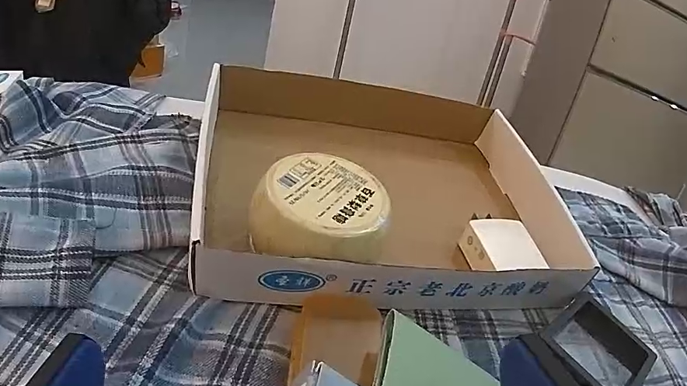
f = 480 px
Down or up in the picture: which way must the white adapter go to end up at the black framed display case @ <604, 358>?
down

Taking the black framed display case @ <604, 358> as the reference point, is the round yellow tub @ <320, 206> to the right or to the left in the picture?
left

Is the black framed display case @ <604, 358> down or up from the open cardboard box @ <382, 284> as it appears in the image?
down

To reach the white adapter, which way would the round yellow tub @ <320, 206> need to slide across the image, right or left?
right

Which horizontal direction in the frame leads the open cardboard box @ <382, 284> to the white adapter?
right

To get the round yellow tub @ <320, 206> to the open cardboard box @ <382, 284>, which way does it have to go in the frame: down or up?
down

Hey, can you tell me if the round yellow tub @ <320, 206> is wider than 8.8 cm? (Y/N)
N

